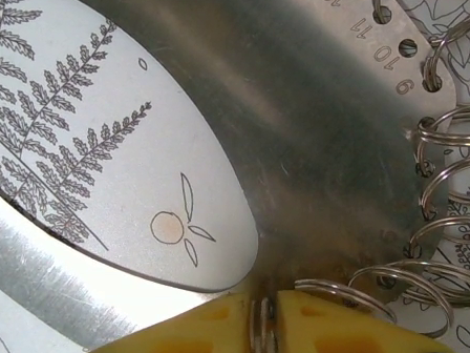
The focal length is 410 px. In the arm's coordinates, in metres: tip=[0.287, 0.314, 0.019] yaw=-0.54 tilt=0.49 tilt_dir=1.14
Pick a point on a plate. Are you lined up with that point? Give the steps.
Plate: at (266, 112)
Spot straight below the gripper: (264, 306)
Error right in the image ~ 0.001 m
Error up in the image ~ 0.046 m
Image right, in the arm's axes = (cos(yaw), sin(yaw)) = (cos(-0.54), sin(-0.54)) = (0.858, -0.514)
Image up, in the arm's axes = (-sin(yaw), cos(yaw)) = (0.514, 0.858)
Move = error right * image right + error up * image up = 0.001 * (0.858, -0.514) + 0.046 * (0.514, 0.858) = (0.025, 0.039) m
Target = tip + move = (0.287, 0.314) + (0.025, 0.039) = (0.312, 0.353) m
Length of the move = sqrt(0.025**2 + 0.039**2) = 0.046 m
Lined up (within 0.02 m)? 0.046 >= 0.02, so no
